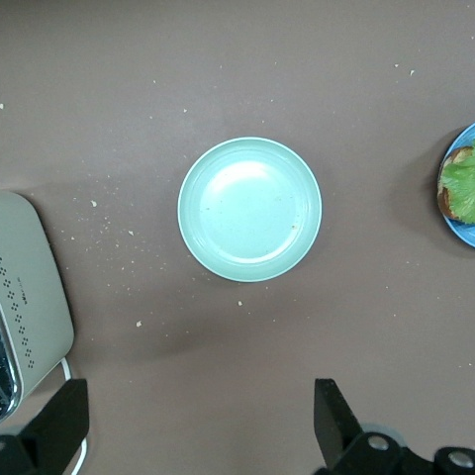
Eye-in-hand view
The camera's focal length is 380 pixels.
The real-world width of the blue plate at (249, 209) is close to 19.8 cm.
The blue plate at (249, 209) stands 1.7 cm high.
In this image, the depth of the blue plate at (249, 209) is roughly 54.4 cm.
